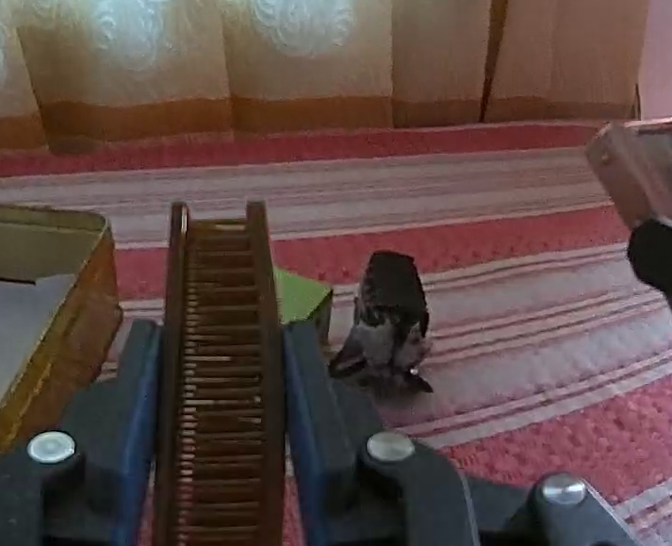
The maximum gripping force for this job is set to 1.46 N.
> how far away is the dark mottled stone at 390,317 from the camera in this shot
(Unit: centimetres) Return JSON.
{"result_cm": 22.2}
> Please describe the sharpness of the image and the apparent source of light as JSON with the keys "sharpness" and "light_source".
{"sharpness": "somewhat soft", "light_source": "light coming through the curtain at the back"}
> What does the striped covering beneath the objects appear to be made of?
The striped covering appears to be made of woven fabric.
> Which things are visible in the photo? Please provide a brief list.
Brown comb, dark mottled object, green object, open box, striped cloth, curtain, gripper jaws
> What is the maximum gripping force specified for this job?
The maximum gripping force specified for this job is 1.46 N.
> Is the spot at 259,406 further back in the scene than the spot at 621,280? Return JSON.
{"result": false}
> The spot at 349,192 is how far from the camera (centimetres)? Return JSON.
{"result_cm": 40.9}
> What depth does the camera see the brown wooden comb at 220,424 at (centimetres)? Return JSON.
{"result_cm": 10.4}
